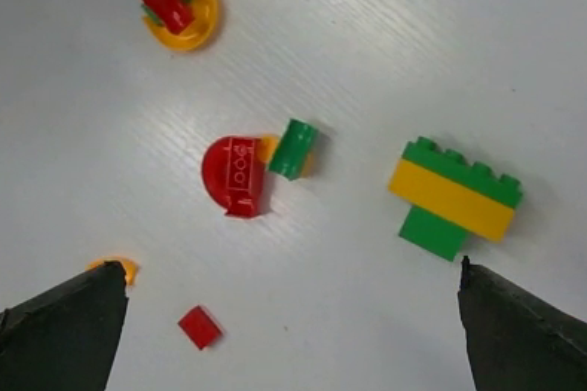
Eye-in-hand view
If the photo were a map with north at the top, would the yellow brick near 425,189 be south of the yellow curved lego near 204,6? yes
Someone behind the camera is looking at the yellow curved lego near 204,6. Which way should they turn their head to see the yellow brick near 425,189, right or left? right
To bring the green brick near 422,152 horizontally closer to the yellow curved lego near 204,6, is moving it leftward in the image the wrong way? no
